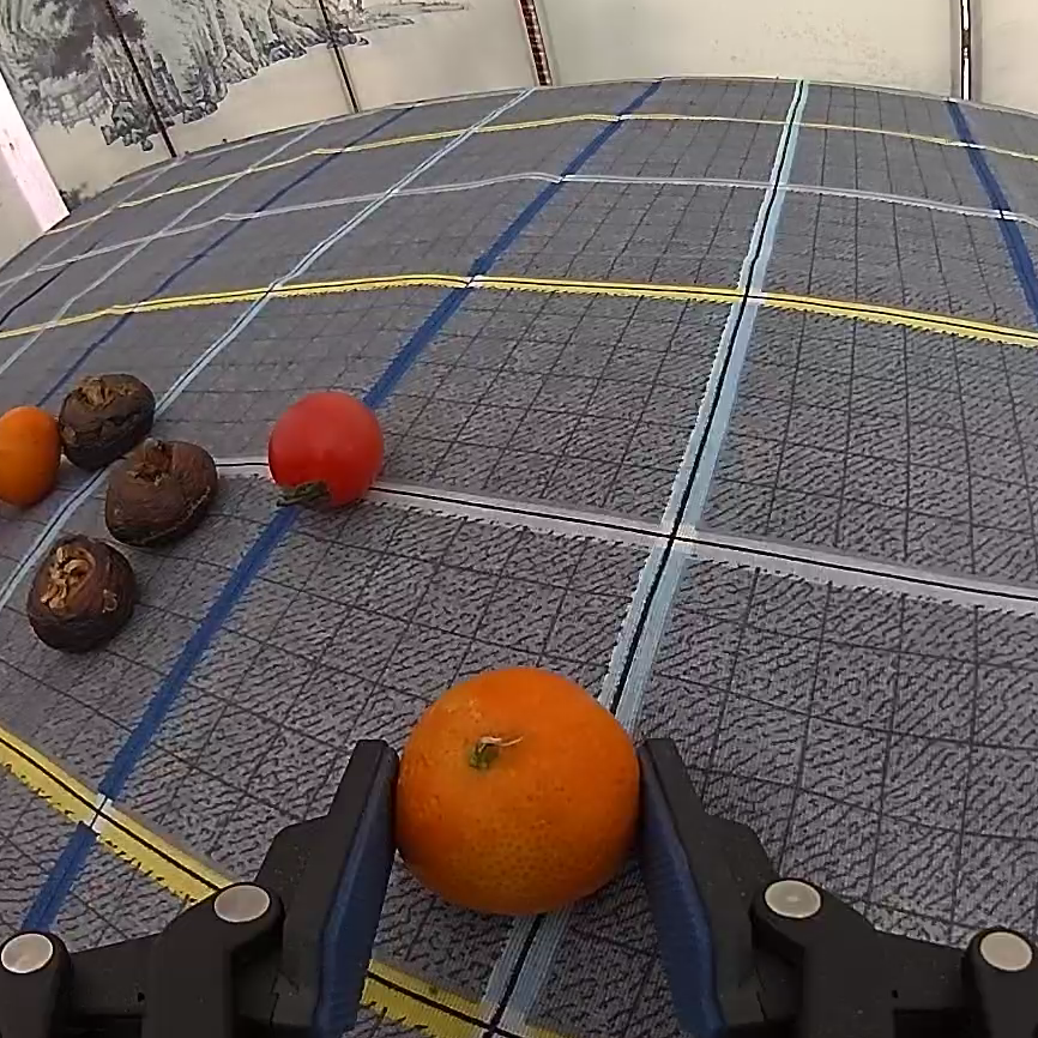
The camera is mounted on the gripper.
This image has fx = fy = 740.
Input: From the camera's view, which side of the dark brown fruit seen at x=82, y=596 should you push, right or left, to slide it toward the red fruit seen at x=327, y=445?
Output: left
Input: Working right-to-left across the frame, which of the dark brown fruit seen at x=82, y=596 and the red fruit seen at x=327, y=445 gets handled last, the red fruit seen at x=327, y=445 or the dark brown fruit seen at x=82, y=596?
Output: the dark brown fruit
